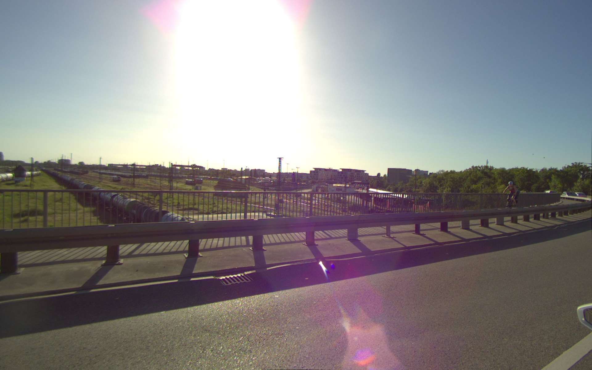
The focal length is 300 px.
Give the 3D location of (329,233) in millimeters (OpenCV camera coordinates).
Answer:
(849, 1202, 8200)

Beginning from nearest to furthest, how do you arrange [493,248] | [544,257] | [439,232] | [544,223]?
1. [544,257]
2. [493,248]
3. [439,232]
4. [544,223]

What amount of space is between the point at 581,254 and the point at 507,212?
17.1 ft

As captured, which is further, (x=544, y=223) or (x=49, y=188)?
(x=544, y=223)

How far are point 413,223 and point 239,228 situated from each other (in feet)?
22.9

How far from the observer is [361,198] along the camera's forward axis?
11.6 metres

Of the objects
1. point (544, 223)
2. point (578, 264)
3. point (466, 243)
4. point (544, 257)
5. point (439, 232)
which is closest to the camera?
point (578, 264)

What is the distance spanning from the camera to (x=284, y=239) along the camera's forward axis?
7170 mm

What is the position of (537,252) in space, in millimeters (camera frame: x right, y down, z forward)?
(5749, 1512, 7286)

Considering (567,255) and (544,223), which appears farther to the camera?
(544,223)

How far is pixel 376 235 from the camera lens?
820cm

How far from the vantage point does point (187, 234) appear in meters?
5.47

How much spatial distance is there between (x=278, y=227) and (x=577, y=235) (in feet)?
34.1

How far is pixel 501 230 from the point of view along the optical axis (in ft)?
34.8

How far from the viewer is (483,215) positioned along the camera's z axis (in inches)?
447

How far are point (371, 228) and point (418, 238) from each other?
1.39 m

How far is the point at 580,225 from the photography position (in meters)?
12.8

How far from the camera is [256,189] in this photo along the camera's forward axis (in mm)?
9250

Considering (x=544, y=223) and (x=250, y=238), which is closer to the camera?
(x=250, y=238)

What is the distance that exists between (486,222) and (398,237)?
561cm

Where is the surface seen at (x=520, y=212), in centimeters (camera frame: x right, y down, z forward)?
(1006, 111, 1379)

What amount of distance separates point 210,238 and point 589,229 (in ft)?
45.1

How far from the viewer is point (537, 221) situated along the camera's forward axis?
1316 centimetres
